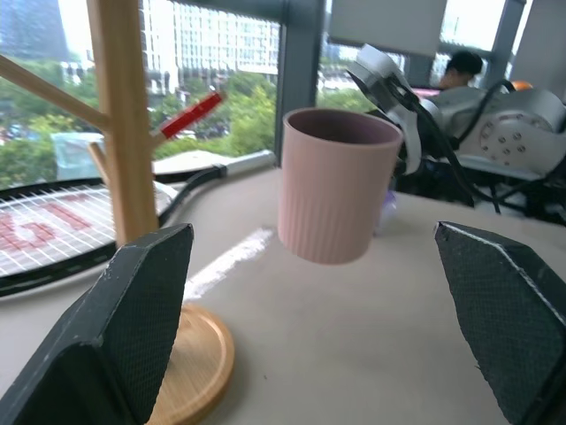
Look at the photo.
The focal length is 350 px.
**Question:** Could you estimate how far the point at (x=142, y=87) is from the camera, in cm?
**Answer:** 18.1 centimetres

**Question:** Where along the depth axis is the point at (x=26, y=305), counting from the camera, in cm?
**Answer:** 29.6 centimetres

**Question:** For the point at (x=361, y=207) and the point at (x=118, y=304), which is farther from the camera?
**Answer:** the point at (x=361, y=207)

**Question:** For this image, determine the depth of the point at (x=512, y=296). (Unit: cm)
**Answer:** 6.8 centimetres

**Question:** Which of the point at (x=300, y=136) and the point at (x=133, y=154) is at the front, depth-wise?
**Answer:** the point at (x=133, y=154)

